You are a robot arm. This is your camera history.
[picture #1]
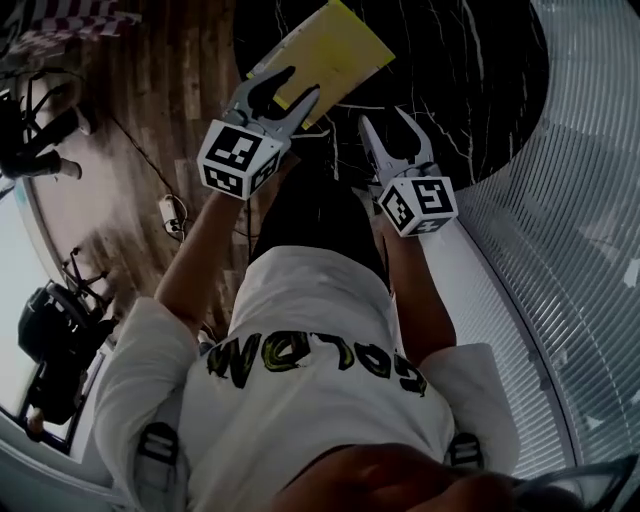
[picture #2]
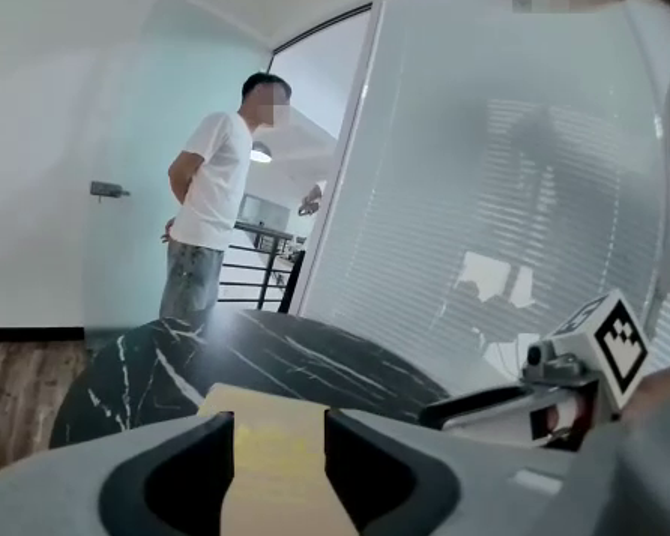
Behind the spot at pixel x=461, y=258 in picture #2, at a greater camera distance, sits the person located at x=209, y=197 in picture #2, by 20.3 cm.
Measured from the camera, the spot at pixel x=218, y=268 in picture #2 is 100.8 cm away.
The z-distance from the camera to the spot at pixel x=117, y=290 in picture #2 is 99.2 cm.
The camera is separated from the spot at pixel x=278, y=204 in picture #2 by 374.8 cm.
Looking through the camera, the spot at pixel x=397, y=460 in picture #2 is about 5.8 cm away.
